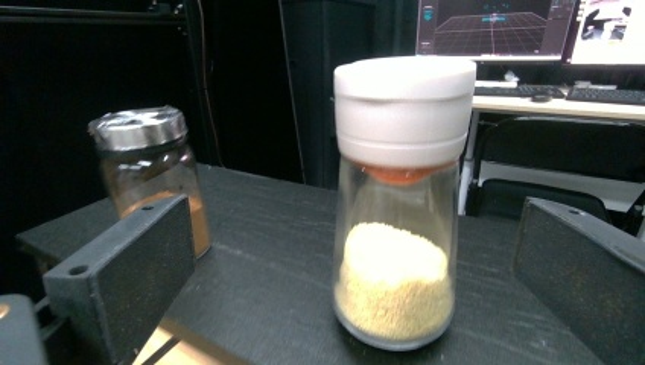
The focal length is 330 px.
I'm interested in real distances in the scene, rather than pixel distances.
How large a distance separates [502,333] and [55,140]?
1.322 metres

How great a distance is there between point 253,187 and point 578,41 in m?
1.689

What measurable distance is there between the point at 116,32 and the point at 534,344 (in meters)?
1.422

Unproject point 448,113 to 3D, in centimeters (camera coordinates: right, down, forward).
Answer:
(4.8, -2.7, 12.6)

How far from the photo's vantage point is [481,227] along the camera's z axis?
10.82 inches

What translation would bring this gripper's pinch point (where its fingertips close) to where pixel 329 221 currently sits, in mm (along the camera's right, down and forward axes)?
(-2, 26, 184)

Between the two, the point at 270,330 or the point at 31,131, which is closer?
the point at 270,330

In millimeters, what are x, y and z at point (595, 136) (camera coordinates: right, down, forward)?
(745, -129, 891)

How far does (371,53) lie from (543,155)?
131.8cm

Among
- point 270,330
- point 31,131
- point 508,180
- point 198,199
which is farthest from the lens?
point 508,180

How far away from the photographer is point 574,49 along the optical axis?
142.6 centimetres

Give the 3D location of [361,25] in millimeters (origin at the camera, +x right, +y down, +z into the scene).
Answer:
(223, -890, 1847)

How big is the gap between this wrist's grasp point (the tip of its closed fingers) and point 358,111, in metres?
0.041

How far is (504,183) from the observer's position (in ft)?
4.039

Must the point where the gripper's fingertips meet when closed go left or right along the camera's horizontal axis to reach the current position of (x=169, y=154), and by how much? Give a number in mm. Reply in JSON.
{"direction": "left", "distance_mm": 106}

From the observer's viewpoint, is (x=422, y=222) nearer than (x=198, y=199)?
Yes

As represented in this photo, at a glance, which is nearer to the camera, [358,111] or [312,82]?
[358,111]

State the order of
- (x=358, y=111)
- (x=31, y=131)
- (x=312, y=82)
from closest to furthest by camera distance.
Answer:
(x=358, y=111) → (x=31, y=131) → (x=312, y=82)

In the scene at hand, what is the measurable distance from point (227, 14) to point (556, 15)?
1.410 meters

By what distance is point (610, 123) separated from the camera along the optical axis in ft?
2.804

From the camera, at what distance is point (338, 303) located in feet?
0.593

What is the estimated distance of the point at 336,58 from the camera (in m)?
1.682

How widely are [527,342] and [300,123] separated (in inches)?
62.09

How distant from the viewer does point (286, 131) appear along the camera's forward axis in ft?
4.774

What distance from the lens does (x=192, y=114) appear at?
4.801 ft

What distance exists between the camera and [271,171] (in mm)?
1574

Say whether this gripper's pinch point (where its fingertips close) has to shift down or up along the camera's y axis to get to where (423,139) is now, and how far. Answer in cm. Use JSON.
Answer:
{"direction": "up", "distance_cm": 2.5}
